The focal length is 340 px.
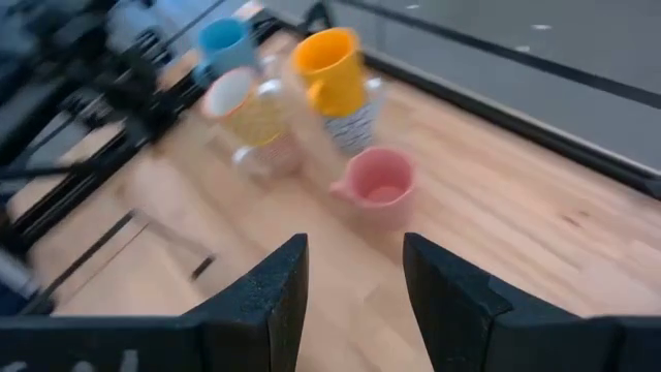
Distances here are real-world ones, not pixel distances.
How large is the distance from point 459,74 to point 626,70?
698 mm

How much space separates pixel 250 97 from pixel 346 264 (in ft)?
0.872

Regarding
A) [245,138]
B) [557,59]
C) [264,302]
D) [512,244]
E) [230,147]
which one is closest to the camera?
[264,302]

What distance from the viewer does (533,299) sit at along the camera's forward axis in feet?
0.214

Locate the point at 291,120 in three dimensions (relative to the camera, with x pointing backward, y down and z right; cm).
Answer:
(-65.9, -13.6, -7.2)

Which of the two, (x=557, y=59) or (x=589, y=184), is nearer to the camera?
(x=589, y=184)

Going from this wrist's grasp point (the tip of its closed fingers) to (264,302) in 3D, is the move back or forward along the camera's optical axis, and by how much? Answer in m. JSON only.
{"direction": "back", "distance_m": 0.046}

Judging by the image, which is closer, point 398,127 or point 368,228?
point 368,228

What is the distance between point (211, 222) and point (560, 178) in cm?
54.8

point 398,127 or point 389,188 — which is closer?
point 389,188

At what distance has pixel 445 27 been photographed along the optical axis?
6.337 feet

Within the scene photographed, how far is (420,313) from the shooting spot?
0.092 metres

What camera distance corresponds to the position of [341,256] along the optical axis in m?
0.496

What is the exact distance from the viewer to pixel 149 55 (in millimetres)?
542

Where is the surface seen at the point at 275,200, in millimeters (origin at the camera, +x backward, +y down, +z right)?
(-576, 18, -91)

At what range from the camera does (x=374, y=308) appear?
17.67 inches

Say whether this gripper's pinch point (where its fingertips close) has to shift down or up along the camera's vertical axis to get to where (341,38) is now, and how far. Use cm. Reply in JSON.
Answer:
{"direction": "up", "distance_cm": 22.3}

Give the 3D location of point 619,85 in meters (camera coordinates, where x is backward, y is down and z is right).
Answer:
(-1.462, -0.459, 1.271)

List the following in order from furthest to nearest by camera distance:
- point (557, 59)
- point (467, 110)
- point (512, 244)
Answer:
point (557, 59)
point (467, 110)
point (512, 244)

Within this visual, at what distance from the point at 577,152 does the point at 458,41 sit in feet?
5.333

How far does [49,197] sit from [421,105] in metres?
0.784

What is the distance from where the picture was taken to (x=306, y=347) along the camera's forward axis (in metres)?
0.446

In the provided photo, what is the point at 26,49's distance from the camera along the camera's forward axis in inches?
20.25

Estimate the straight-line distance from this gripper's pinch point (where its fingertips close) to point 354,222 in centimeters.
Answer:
41.0

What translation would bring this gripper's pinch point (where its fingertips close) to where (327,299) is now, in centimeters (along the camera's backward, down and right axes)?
(-36.2, 13.4, -1.2)

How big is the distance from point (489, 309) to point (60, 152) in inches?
40.40

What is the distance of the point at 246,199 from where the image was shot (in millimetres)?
593
